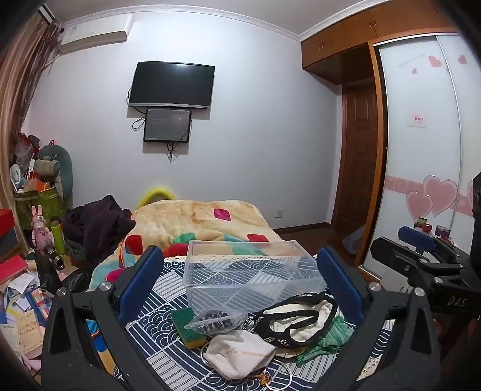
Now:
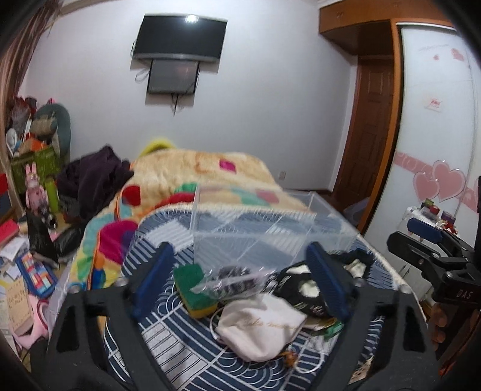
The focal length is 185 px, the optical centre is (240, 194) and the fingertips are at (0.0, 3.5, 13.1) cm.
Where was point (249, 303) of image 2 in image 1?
[230, 337]
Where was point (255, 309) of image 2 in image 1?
[234, 341]
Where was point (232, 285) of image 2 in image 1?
[215, 324]
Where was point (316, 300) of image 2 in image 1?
[284, 334]
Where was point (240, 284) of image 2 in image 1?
[220, 323]
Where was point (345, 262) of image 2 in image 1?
[314, 303]
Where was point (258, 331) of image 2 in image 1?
[233, 357]
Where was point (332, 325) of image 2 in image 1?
[302, 354]
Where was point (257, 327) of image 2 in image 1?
[233, 354]
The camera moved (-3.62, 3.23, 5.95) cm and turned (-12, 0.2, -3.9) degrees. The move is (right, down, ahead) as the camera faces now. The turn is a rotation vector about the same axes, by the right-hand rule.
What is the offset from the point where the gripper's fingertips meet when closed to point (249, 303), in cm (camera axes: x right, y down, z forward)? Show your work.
In image 1: (230, 337)
Lens distortion: too large to triangulate
Depth by eye ≈ 16.5 cm
Right of the camera ≈ 0.9 cm
Down from the camera ≈ 11.1 cm
From the fingertips = (right, down, depth) - fingertips = (0.9, 11.1, 16.5) - (0.0, 3.5, 13.1) = (0.9, 7.6, 3.4) cm
If I closed now, would that point be between the fingertips? no
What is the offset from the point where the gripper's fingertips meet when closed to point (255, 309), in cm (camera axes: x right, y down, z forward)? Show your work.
In image 1: (234, 341)
Lens distortion: too large to triangulate
Depth by eye ≈ 15.7 cm
Right of the camera ≈ 1.5 cm
Down from the camera ≈ 11.3 cm
From the fingertips = (right, down, depth) - fingertips = (1.5, 11.3, 15.7) - (0.0, 3.5, 13.1) = (1.5, 7.8, 2.6) cm
If I closed now, would that point be between the fingertips? no
